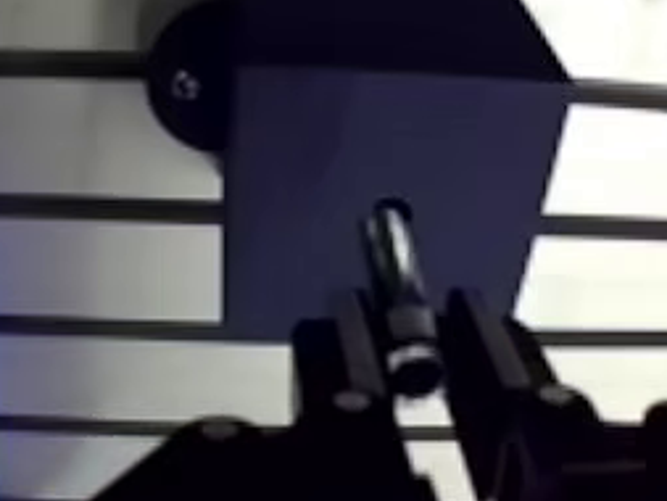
In terms of distance to the camera, which is greater: the point at x=612, y=265 or the grey block at x=396, y=96?
(1) the point at x=612, y=265 (2) the grey block at x=396, y=96
1
Estimate depth: the point at x=457, y=243.
(1) 2.7 in (2) 9.5 in (3) 5.1 in
2
Is the point at x=235, y=170 nearer the camera than the point at x=183, y=188 is?
(1) Yes (2) No
1
